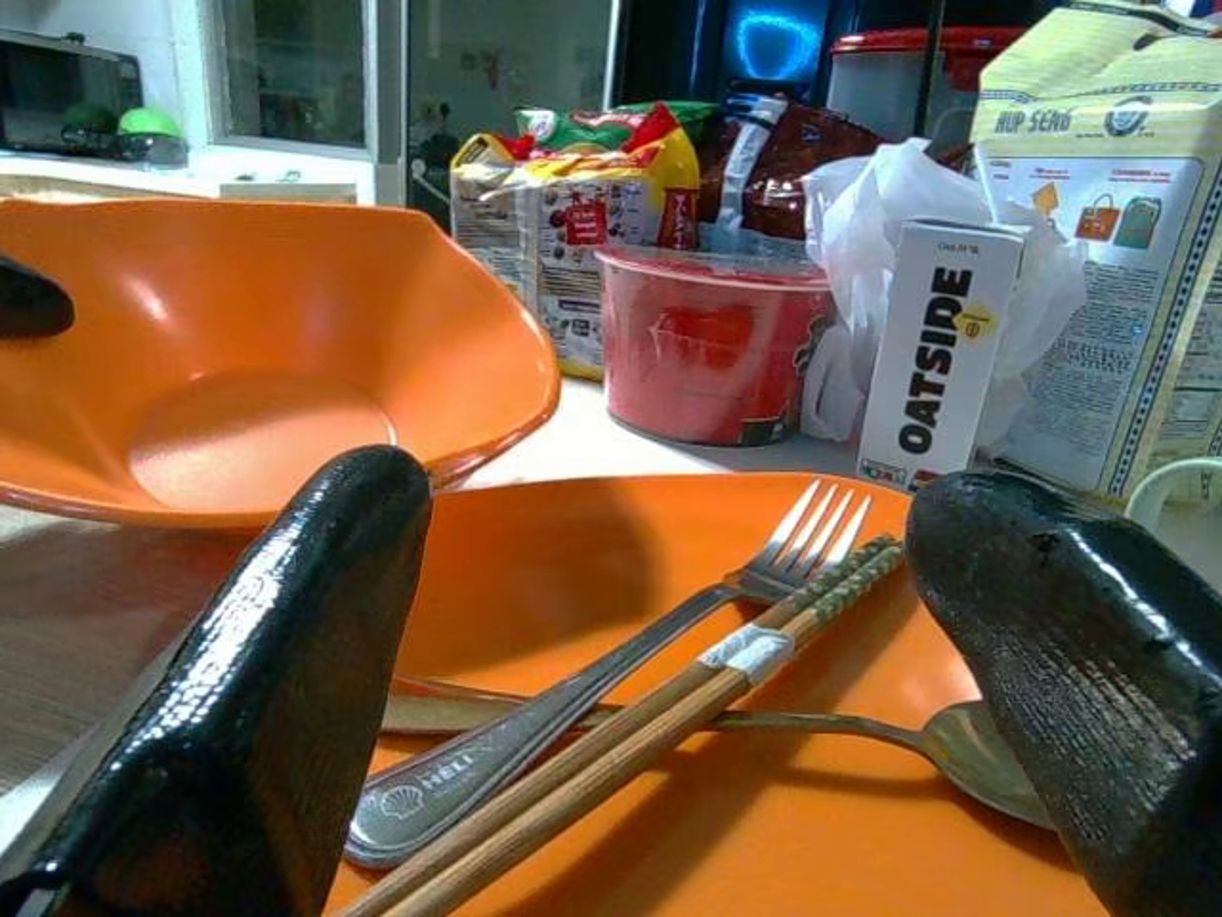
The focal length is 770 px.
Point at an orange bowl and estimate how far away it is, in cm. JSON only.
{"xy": [249, 342], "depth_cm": 31.2}
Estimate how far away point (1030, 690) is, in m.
0.08
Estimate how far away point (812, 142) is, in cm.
44.9
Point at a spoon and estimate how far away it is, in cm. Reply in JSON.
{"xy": [961, 744], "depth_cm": 16.5}
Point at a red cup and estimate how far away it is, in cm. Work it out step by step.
Position in the image: (711, 335)
Edge pixels: (604, 340), (808, 357)
Span in the image = √((808 − 604)² + (357 − 340)²) = 205 px
Real span ≈ 10.2 cm
Distance from the camera = focal length × real span ÷ span in the image = 770 × 10.2 ÷ 205 = 38.3 cm
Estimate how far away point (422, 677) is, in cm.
18.2
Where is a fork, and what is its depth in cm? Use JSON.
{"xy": [422, 797], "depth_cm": 13.8}
